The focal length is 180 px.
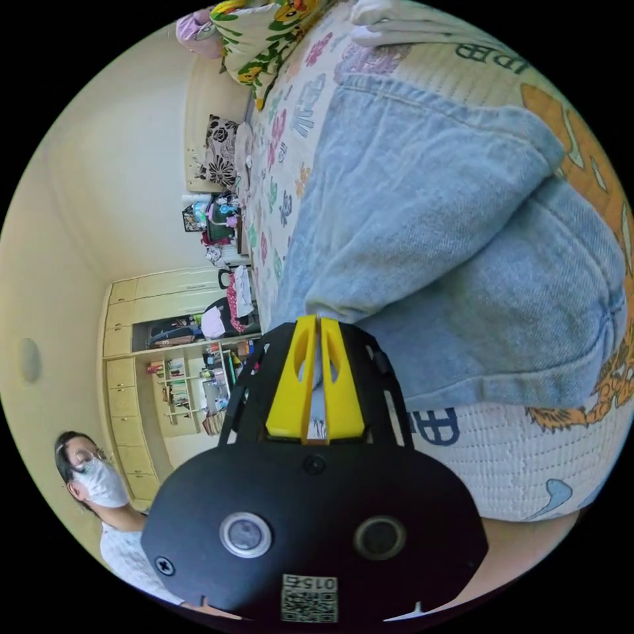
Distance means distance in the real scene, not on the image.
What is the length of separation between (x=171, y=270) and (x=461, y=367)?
369.6 centimetres

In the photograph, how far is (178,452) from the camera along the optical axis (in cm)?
199.7

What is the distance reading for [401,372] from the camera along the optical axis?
0.156 m

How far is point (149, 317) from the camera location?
2.226 m

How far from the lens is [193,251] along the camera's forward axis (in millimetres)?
2456

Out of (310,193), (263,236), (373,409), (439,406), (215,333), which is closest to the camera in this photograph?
(373,409)

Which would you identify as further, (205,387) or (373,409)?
(205,387)

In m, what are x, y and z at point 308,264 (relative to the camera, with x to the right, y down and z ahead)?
(-0.010, -0.091, 0.285)

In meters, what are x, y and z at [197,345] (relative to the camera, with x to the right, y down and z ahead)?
(-1.680, 0.328, 2.343)

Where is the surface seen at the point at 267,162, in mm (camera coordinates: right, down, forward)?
(-160, -550, 489)

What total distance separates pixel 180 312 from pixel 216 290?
0.679m

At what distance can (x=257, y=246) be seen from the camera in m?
0.827

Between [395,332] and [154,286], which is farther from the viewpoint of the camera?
[154,286]

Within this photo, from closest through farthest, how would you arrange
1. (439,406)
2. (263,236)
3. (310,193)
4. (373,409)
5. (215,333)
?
(373,409)
(439,406)
(310,193)
(263,236)
(215,333)

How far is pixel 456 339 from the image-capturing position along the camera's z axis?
10.4 centimetres

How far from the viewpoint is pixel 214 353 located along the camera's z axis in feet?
8.348

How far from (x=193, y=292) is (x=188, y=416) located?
78.33 inches

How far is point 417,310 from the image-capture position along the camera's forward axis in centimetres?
13.0

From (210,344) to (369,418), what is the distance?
282.9cm

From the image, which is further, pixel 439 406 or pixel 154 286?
pixel 154 286

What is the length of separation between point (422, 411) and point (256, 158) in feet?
3.901

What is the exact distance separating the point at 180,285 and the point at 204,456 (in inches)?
132.86

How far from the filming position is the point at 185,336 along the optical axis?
235.9cm
